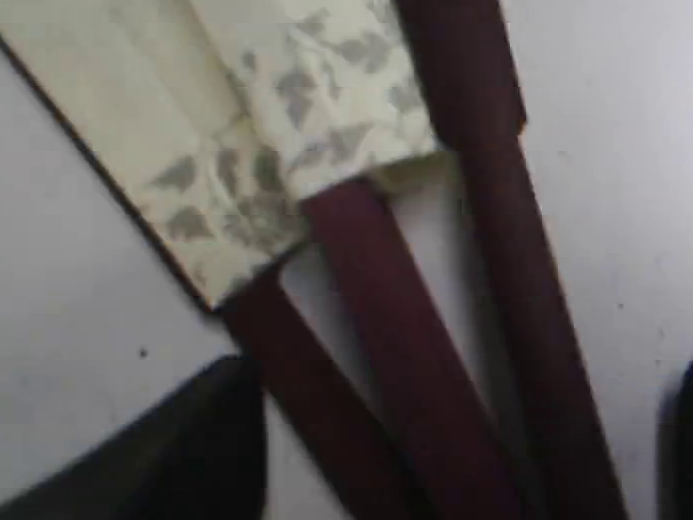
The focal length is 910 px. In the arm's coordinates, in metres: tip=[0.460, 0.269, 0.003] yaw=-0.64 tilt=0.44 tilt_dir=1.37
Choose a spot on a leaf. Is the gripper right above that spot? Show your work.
Leaf: at (174, 178)
Spot straight below the gripper: (476, 421)
Gap right in the picture ≈ -0.052 m
Gap up in the picture ≈ 0.035 m
Picture right, in the arm's axes = (cos(yaw), sin(yaw)) = (cos(-0.64), sin(-0.64)) = (0.802, -0.597)
Picture up, in the arm's axes = (-sin(yaw), cos(yaw)) = (0.597, 0.802)
Move = gap right × picture right + gap up × picture up = -0.052 × (0.802, -0.597) + 0.035 × (0.597, 0.802) = (-0.021, 0.059) m
Goal = tip + move = (0.460, 0.269) + (-0.021, 0.059) = (0.439, 0.328) m
Distance to move = √((-0.021)² + 0.059²) = 0.063 m
Lined up (within 0.02 m)? 0.063 ≥ 0.02, so no
